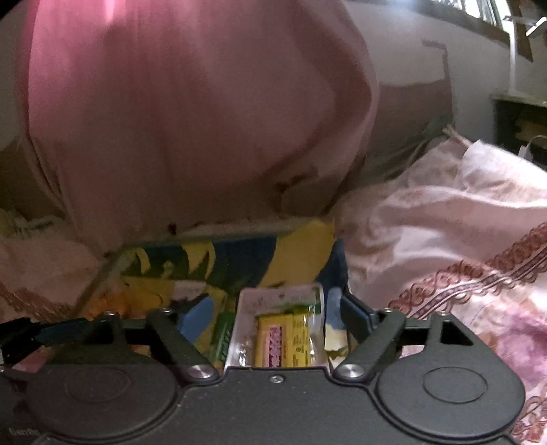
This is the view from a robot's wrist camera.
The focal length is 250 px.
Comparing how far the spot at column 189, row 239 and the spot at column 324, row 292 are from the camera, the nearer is the spot at column 324, row 292.
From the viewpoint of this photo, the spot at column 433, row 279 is 9.4 inches away.
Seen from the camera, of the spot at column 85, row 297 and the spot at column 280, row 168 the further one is the spot at column 280, row 168.
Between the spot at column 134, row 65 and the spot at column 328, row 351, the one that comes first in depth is the spot at column 328, row 351.
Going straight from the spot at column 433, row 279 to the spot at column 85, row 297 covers 17.8 inches.
